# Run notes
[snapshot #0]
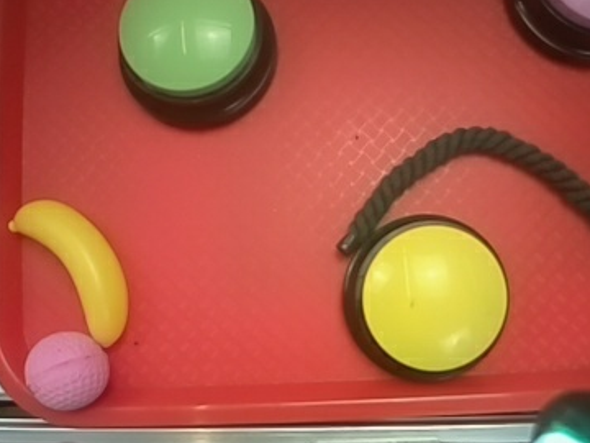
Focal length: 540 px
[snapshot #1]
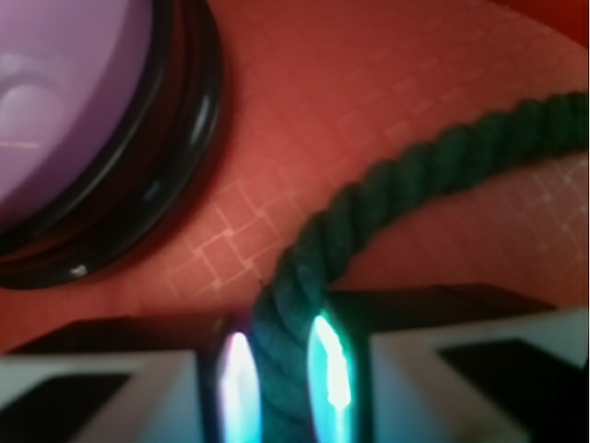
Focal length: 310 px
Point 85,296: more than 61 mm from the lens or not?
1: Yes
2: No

1

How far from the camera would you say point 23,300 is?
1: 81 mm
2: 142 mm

1

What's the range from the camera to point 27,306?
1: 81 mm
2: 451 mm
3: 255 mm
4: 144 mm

1

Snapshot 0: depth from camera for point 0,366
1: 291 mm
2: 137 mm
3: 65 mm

1

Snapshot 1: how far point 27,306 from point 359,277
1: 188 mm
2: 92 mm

2

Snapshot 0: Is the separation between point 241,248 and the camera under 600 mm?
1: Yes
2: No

1

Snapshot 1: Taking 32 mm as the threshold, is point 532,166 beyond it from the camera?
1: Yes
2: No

1

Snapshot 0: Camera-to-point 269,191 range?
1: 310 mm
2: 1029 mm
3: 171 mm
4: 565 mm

1

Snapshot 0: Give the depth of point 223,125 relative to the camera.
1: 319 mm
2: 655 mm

1

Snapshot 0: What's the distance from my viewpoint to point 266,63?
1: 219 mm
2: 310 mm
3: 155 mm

2

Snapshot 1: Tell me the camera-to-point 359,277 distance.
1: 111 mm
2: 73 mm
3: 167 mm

2

